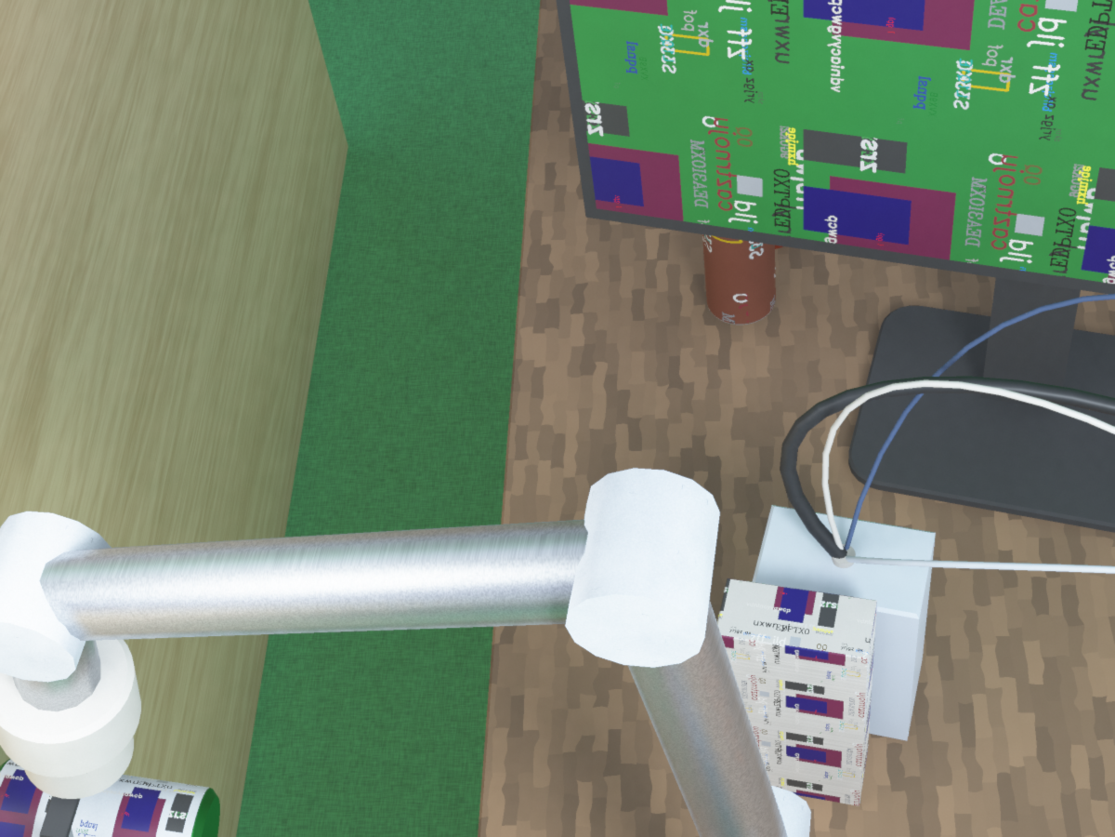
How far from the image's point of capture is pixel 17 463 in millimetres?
1312

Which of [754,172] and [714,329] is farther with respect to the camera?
[714,329]

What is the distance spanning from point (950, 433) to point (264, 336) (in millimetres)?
939

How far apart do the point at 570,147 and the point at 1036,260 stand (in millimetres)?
483

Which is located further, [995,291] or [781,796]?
[995,291]

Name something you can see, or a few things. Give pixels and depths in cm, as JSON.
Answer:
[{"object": "box", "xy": [804, 683], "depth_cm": 101.1}]

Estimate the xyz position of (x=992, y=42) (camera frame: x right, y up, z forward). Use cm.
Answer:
(25.0, 21.5, 102.3)

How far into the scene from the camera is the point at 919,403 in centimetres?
129.2

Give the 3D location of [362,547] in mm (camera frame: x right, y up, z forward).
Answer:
(-79, -52, 727)

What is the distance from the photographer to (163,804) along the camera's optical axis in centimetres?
98.2

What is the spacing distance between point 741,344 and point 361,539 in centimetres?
67.0

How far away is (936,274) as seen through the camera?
137.8 cm

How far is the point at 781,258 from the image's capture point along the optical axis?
1406 millimetres

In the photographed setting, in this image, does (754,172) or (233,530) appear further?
(233,530)

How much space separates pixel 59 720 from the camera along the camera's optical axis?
2.786 ft

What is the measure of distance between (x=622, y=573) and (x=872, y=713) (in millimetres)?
510

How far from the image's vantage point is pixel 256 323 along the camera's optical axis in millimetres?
1955

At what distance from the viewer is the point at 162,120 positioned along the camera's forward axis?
1.66m
